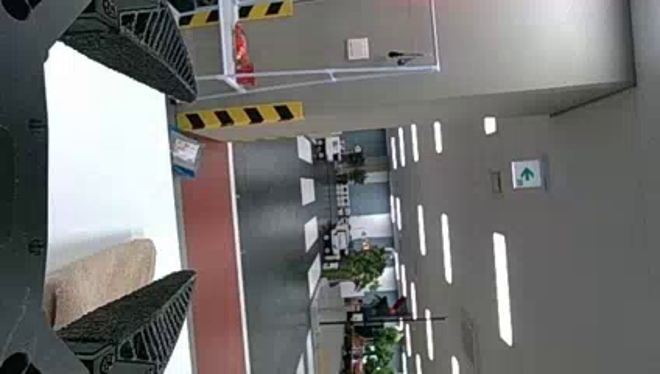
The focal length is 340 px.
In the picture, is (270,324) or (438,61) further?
(270,324)

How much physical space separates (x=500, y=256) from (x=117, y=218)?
163.04 inches

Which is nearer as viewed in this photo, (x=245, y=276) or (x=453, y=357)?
(x=245, y=276)

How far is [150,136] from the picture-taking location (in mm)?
476

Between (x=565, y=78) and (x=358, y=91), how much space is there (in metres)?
1.173

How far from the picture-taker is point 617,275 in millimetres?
2139

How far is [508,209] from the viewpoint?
363.0cm

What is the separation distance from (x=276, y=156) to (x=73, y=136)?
14.662 ft

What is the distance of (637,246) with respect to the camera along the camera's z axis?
1969 mm

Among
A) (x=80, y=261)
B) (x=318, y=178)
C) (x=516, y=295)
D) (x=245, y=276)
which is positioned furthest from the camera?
(x=318, y=178)

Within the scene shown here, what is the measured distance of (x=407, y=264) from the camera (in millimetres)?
8079

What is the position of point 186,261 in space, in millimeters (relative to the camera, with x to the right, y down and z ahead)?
(-907, 475, 2113)

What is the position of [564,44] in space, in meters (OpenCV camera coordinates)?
(1.332, -0.803, 1.898)

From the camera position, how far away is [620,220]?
207.6cm

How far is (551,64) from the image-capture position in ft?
6.241

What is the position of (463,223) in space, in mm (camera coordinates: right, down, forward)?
(2051, 588, 5193)

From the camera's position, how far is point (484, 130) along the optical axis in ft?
13.418

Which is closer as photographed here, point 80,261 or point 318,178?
point 80,261

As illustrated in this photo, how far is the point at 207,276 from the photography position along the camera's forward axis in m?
2.431

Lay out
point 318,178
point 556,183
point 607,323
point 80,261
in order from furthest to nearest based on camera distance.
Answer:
point 318,178 → point 556,183 → point 607,323 → point 80,261

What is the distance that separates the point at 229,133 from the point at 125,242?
209.8 centimetres

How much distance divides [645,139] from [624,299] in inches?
39.68

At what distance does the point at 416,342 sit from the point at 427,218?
380.6 centimetres
